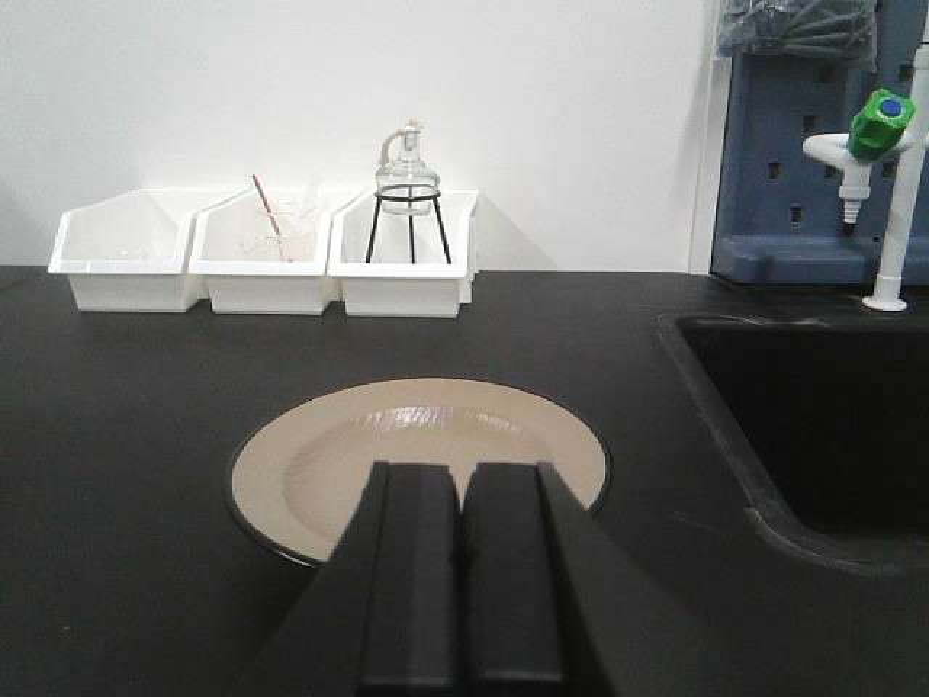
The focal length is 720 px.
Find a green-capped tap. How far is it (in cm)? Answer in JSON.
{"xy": [878, 127], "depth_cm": 59.4}
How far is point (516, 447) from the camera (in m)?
0.459
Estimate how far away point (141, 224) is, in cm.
96.3
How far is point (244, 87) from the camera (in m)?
0.947
